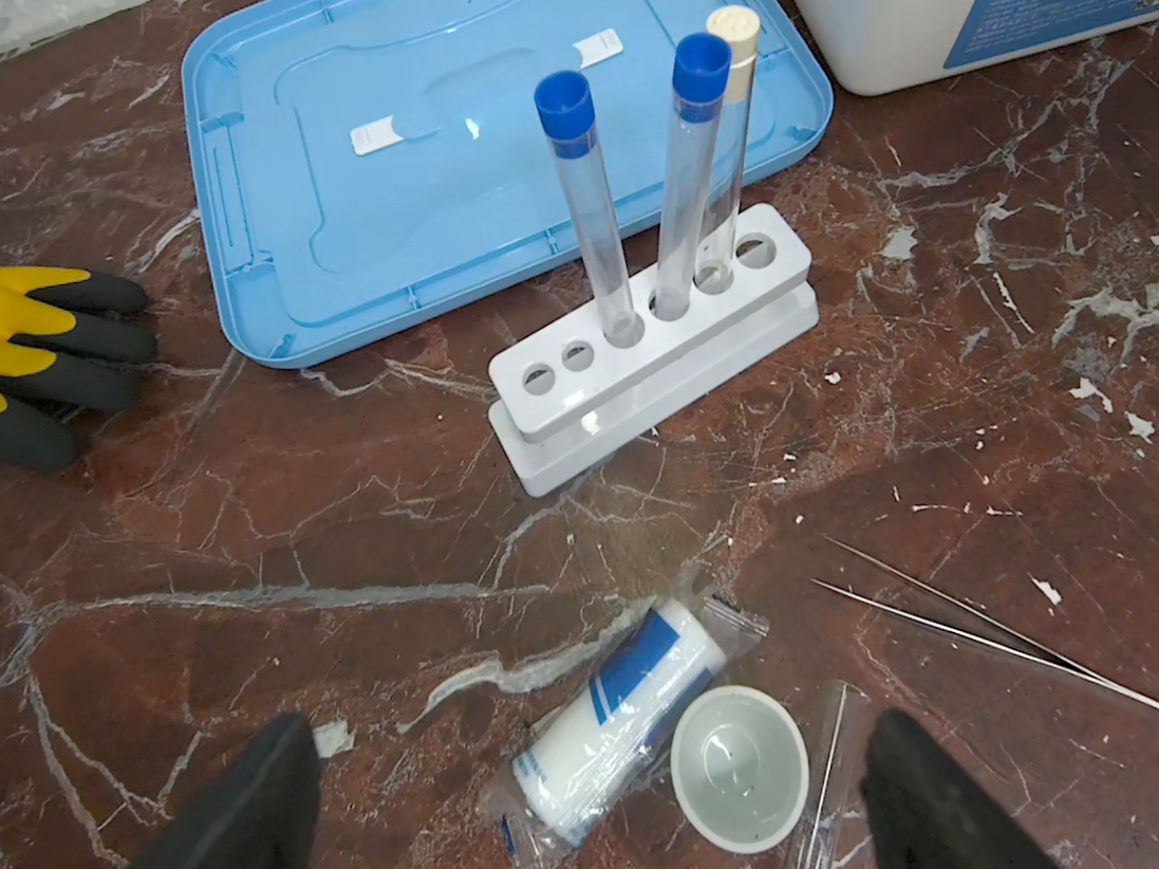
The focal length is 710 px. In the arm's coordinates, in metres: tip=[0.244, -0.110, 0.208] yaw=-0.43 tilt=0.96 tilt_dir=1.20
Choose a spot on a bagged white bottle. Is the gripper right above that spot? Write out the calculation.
Bagged white bottle: at (618, 724)
Where the gripper would land: (631, 758)
Offset right in the picture ~ -0.004 m
Offset up in the picture ~ 0.009 m
Picture right, in the arm's axes = (cos(yaw), sin(yaw)) = (cos(-0.43), sin(-0.43)) = (0.909, -0.417)
Picture up, in the arm's axes = (-sin(yaw), cos(yaw)) = (0.417, 0.909)
Move = offset right * picture right + offset up * picture up = -0.004 * (0.909, -0.417) + 0.009 * (0.417, 0.909) = (0.000, 0.010) m
Target = tip + move = (0.244, -0.110) + (0.000, 0.010) = (0.244, -0.100) m
Length of the move = sqrt(0.000**2 + 0.010**2) = 0.010 m
Lined up (within 0.02 m)? 0.010 < 0.02, so yes
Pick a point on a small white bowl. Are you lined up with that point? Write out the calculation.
Small white bowl: at (740, 766)
Where the gripper would land: (631, 758)
Offset right in the picture ~ 0.037 m
Offset up in the picture ~ -0.003 m
Picture right, in the arm's axes = (cos(yaw), sin(yaw)) = (cos(-0.43), sin(-0.43)) = (0.909, -0.417)
Picture up, in the arm's axes = (-sin(yaw), cos(yaw)) = (0.417, 0.909)
Move = offset right * picture right + offset up * picture up = 0.037 * (0.909, -0.417) + (-0.003) * (0.417, 0.909) = (0.032, -0.018) m
Target = tip + move = (0.244, -0.110) + (0.032, -0.018) = (0.276, -0.128) m
Length of the move = sqrt(0.032**2 + (-0.018)**2) = 0.037 m
Lined up (within 0.02 m)? 0.037 >= 0.02, so no
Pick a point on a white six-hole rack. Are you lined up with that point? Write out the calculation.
White six-hole rack: at (650, 349)
Where the gripper would land: (631, 758)
Offset right in the picture ~ 0.014 m
Offset up in the picture ~ 0.137 m
Picture right, in the arm's axes = (cos(yaw), sin(yaw)) = (cos(-0.43), sin(-0.43)) = (0.909, -0.417)
Picture up, in the arm's axes = (-sin(yaw), cos(yaw)) = (0.417, 0.909)
Move = offset right * picture right + offset up * picture up = 0.014 * (0.909, -0.417) + 0.137 * (0.417, 0.909) = (0.070, 0.119) m
Target = tip + move = (0.244, -0.110) + (0.070, 0.119) = (0.314, 0.009) m
Length of the move = sqrt(0.070**2 + 0.119**2) = 0.138 m
Lined up (within 0.02 m)? 0.138 >= 0.02, so no
